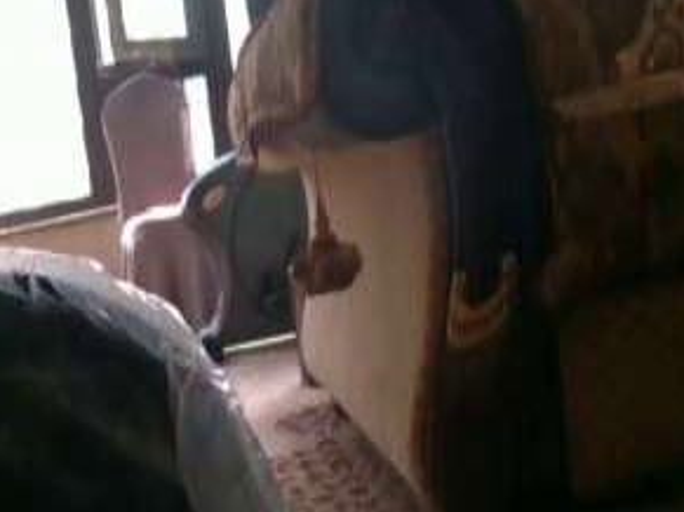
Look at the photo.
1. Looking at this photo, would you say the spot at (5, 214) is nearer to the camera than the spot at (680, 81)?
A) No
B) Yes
A
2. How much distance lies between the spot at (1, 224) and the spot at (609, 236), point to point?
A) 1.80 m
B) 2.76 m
B
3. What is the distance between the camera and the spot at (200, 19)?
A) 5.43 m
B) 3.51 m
B
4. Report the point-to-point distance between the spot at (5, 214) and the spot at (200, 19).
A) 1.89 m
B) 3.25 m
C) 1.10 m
C
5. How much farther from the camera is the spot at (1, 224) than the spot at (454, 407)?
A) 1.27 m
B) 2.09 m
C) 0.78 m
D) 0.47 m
B
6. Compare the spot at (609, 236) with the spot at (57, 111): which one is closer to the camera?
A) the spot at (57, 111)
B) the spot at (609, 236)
B
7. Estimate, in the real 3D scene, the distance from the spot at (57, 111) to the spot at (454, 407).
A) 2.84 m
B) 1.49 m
A
